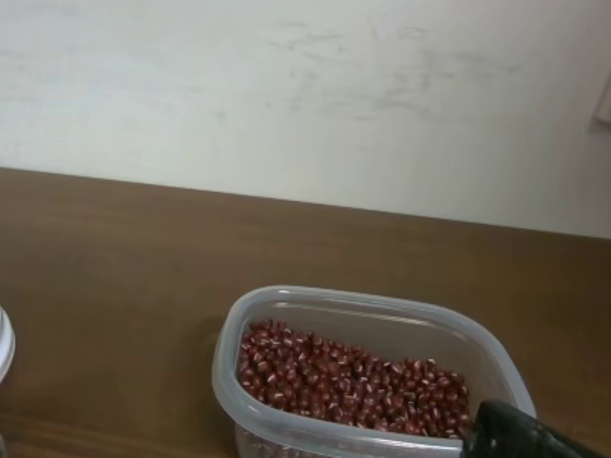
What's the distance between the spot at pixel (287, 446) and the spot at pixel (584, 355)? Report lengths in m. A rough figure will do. 0.31 m
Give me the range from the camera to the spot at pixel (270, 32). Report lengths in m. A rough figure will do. 0.53 m
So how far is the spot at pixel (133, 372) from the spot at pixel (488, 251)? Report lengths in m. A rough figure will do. 0.40 m
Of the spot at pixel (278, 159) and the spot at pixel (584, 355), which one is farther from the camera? The spot at pixel (278, 159)
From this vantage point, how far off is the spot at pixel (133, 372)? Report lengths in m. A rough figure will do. 0.33 m
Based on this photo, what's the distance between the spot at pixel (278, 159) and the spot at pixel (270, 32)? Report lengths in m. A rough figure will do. 0.14 m
